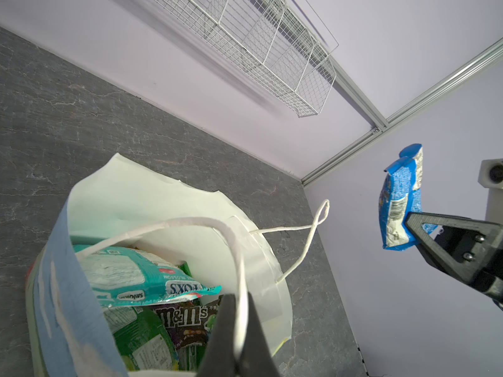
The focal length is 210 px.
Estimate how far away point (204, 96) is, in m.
0.67
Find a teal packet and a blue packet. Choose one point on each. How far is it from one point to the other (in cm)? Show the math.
Teal packet: pixel (131, 278), depth ≈ 19.4 cm
Blue packet: pixel (401, 190), depth ≈ 21.0 cm
Gap across the image ≈ 27.1 cm
Depth gap = 21.0 - 19.4 = 1.6 cm
Total distance = sqrt(gap across the image^2 + depth gap^2) = sqrt(27.1^2 + 1.6^2) = 27.1 cm
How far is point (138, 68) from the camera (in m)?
0.58
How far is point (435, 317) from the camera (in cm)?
59.7
